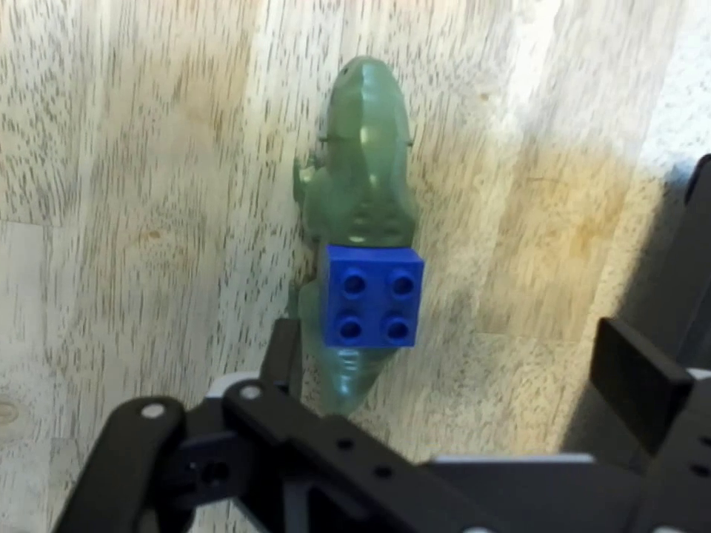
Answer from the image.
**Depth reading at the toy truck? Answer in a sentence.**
I can't see the toy truck here.

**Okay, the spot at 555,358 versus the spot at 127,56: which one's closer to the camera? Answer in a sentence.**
The closer one is the spot at 127,56.

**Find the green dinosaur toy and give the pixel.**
369,149

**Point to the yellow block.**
I don't see a yellow block.

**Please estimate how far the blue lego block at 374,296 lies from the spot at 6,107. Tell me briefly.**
15.7 centimetres

